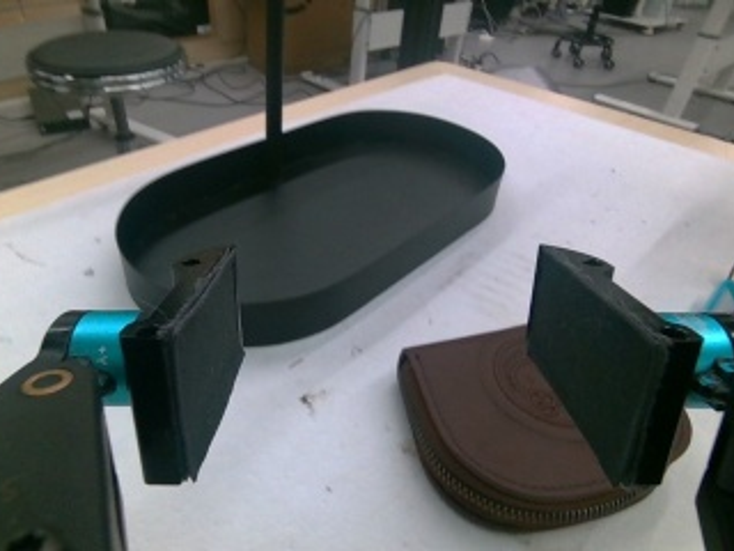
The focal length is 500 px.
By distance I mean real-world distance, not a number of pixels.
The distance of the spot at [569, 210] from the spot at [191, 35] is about 264.4 cm.
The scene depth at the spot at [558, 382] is 9.8 cm.
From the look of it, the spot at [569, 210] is 39.0 cm from the camera.
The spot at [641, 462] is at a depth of 7.6 cm.
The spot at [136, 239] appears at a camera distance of 29.5 cm.
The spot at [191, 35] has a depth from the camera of 250.5 cm.
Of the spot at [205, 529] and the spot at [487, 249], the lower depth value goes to the spot at [205, 529].
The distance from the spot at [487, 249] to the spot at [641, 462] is 27.0 cm.
